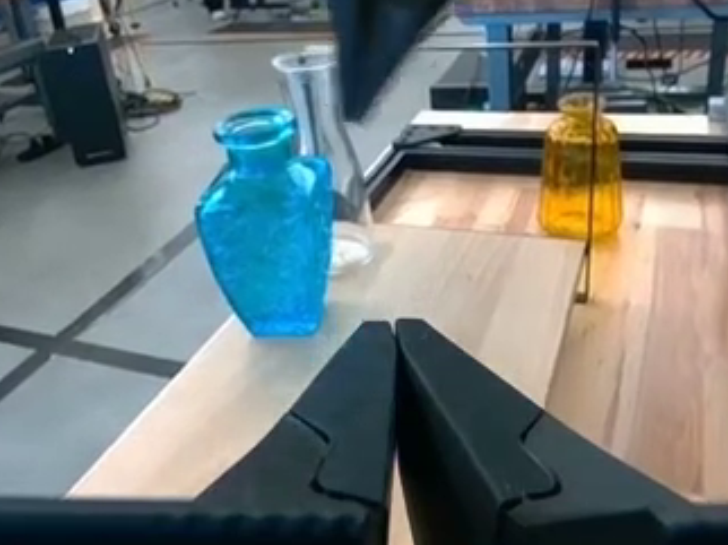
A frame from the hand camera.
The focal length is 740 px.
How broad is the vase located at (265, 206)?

The width across the vase located at (265, 206) works out to 7.7 centimeters.

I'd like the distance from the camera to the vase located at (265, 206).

The vase located at (265, 206) lies at roughly 39.8 centimeters from the camera.

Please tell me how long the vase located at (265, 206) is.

The estimate for the length of the vase located at (265, 206) is 13.3 centimeters.

